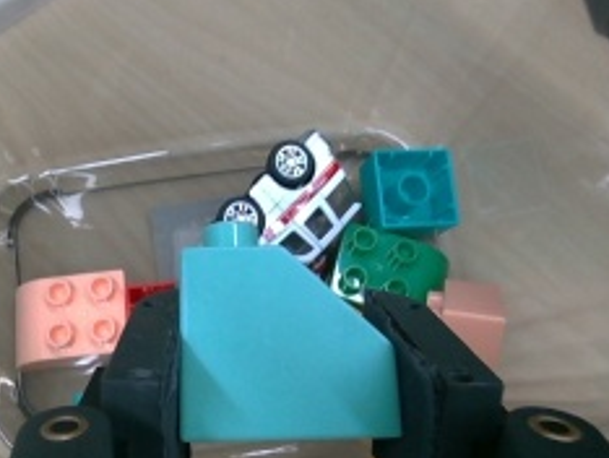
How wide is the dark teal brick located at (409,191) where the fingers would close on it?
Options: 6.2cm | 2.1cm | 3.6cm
3.6cm

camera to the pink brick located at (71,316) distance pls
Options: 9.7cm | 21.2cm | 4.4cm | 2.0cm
21.2cm

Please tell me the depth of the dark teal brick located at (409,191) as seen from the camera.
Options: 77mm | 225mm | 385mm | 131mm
225mm

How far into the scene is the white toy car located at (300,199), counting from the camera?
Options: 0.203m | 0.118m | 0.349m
0.203m

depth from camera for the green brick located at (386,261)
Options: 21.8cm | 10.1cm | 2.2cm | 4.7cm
21.8cm

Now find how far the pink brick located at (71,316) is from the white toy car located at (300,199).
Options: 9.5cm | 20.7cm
9.5cm

